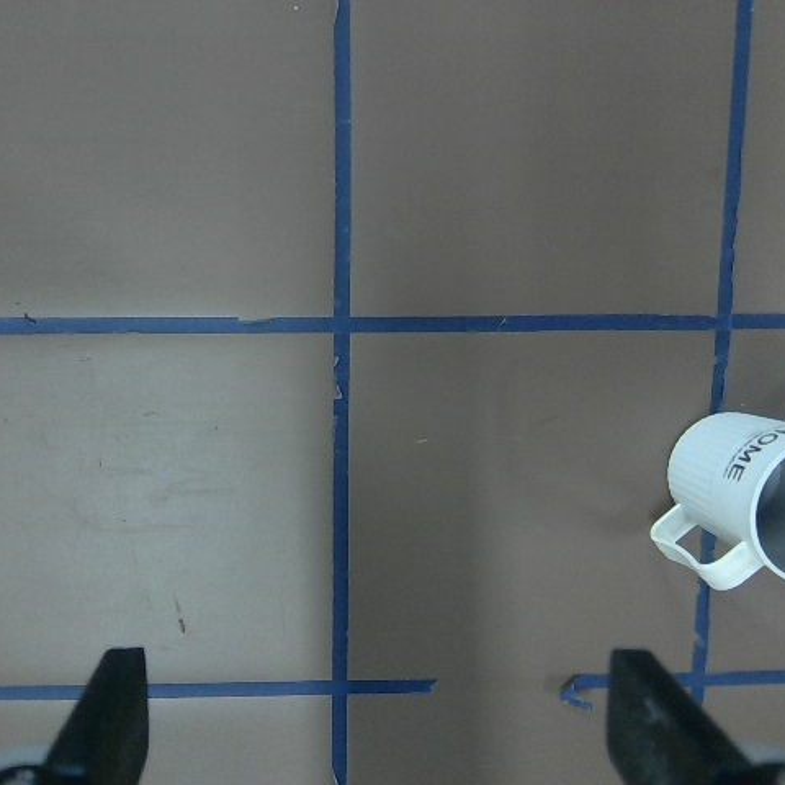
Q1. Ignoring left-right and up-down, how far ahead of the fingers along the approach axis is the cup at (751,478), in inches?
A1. 9.5

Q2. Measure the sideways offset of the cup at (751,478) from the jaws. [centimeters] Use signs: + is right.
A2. +21.6

